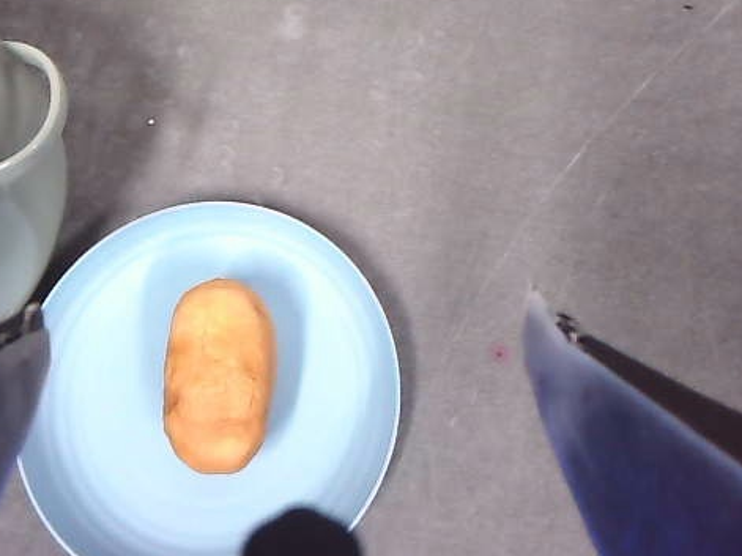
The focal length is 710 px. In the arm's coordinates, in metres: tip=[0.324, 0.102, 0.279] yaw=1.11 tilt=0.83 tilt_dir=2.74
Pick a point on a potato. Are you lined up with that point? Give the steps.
Potato: pixel (219, 356)
Going straight down, the gripper lands at: (315, 463)
Offset right in the image ≈ -0.045 m
Offset up in the image ≈ 0.043 m
Image right, in the arm's axes = (cos(yaw), sin(yaw)) = (cos(1.11), sin(1.11)) = (0.445, 0.896)
Image up, in the arm's axes = (-sin(yaw), cos(yaw)) = (-0.896, 0.445)
Move = offset right · image right + offset up · image up = -0.045 · (0.445, 0.896) + 0.043 · (-0.896, 0.445) = (-0.059, -0.021) m
New position = tip + move = (0.324, 0.102) + (-0.059, -0.021) = (0.265, 0.081) m
Length of the move = √((-0.059)² + (-0.021)²) = 0.063 m
Lined up (within 0.02 m)? 0.063 ≥ 0.02, so no
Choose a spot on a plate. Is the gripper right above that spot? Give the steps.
Plate: pixel (163, 528)
Going straight down, the gripper lands at: (315, 463)
Offset right in the image ≈ -0.077 m
Offset up in the image ≈ -0.031 m
Image right, in the arm's axes = (cos(yaw), sin(yaw)) = (cos(1.11), sin(1.11)) = (0.445, 0.896)
Image up, in the arm's axes = (-sin(yaw), cos(yaw)) = (-0.896, 0.445)
Move = offset right · image right + offset up · image up = -0.077 · (0.445, 0.896) + (-0.031) · (-0.896, 0.445) = (-0.006, -0.083) m
New position = tip + move = (0.324, 0.102) + (-0.006, -0.083) = (0.318, 0.019) m
Length of the move = √((-0.006)² + (-0.083)²) = 0.083 m
Lined up (within 0.02 m)? 0.083 ≥ 0.02, so no
